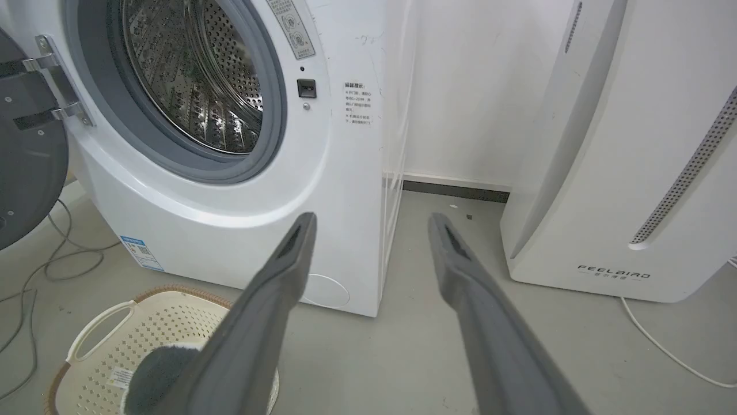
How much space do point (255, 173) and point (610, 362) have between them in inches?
29.76

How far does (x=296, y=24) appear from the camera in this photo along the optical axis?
1.000 ft

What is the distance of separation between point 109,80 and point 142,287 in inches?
19.63

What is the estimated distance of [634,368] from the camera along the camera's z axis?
1.722 feet

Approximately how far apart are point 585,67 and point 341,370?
0.664 metres

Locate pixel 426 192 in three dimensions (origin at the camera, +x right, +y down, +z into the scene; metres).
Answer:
(0.209, -0.045, 1.007)

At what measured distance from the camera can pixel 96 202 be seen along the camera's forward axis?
57.3 cm

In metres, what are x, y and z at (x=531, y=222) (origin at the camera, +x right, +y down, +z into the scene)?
(0.353, 0.037, 0.607)

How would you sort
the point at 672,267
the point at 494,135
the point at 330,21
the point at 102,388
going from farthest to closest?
the point at 494,135, the point at 672,267, the point at 102,388, the point at 330,21

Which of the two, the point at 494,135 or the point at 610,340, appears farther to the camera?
the point at 494,135

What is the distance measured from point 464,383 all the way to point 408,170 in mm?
635

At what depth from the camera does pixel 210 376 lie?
0.182 ft

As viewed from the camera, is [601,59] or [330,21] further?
[601,59]

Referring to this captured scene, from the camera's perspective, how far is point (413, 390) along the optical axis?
0.510 metres

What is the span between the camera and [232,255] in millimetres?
566

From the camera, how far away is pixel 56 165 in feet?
1.473

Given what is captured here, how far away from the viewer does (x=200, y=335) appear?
567mm

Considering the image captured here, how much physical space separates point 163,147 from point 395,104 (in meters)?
0.409

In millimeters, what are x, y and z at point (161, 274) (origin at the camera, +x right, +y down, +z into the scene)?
(-531, 180, 722)

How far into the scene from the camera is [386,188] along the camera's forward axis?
455 mm

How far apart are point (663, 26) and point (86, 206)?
1534 mm

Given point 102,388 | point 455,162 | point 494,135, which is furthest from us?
point 455,162

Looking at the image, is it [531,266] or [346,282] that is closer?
[346,282]
